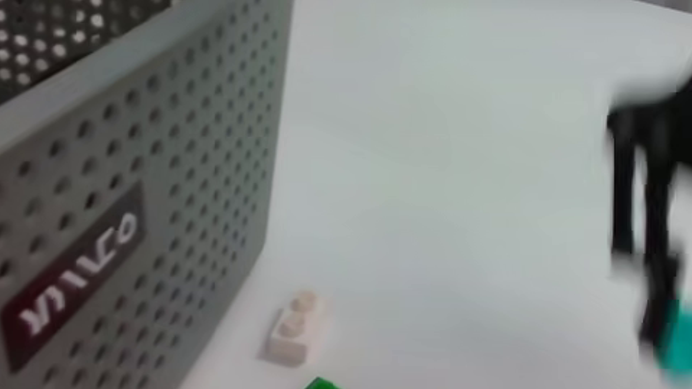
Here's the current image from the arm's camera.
check: width of the white block < 4 cm? (yes/no)

yes

How long is the white block in actual size?

3.2 cm

Camera-wise, the grey basket at pixel 105,183 or the white block, which is closer?

the grey basket

